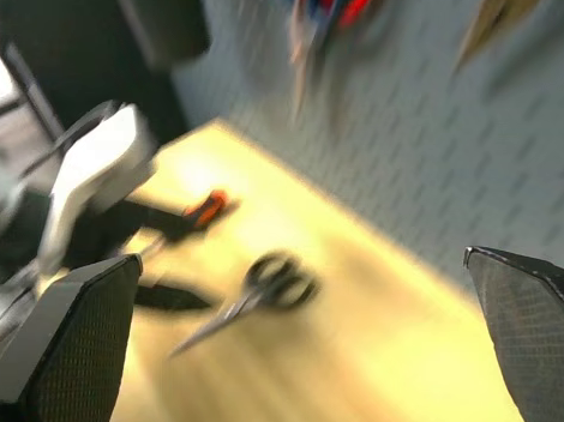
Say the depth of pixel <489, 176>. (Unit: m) Somewhere near 0.280 metres.
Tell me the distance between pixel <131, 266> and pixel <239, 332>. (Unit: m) approx 0.285 metres
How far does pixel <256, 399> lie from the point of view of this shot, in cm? Its depth is about 32.9 centimetres.
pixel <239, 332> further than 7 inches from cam Yes.
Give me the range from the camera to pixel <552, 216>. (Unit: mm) Roughly 256 millimetres.
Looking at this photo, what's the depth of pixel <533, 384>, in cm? Close to 8.2 centimetres.
